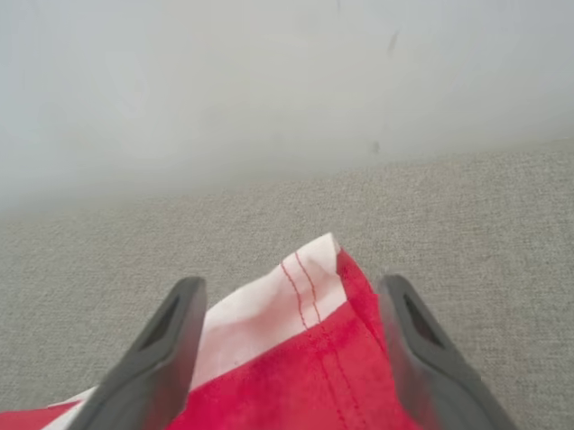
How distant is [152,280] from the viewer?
201mm

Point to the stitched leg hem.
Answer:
(308, 279)

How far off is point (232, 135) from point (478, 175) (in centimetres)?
22.6

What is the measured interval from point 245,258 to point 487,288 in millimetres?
101

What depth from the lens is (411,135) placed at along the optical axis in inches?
14.05

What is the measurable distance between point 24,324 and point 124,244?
0.057 metres

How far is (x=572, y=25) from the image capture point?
0.919ft

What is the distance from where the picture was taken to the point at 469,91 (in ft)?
1.060

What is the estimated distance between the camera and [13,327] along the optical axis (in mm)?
196

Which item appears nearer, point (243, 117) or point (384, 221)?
point (384, 221)

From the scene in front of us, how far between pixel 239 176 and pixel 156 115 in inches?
3.43

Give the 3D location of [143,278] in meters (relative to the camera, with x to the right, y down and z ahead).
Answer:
(-0.065, 0.029, 0.203)

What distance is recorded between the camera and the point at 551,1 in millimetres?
273

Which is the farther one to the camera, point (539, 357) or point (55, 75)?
point (55, 75)

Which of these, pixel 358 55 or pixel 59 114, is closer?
pixel 358 55

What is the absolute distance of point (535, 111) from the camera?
325mm

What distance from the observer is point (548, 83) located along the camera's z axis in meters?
0.309

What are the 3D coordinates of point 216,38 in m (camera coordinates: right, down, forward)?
(-0.050, -0.125, 0.324)
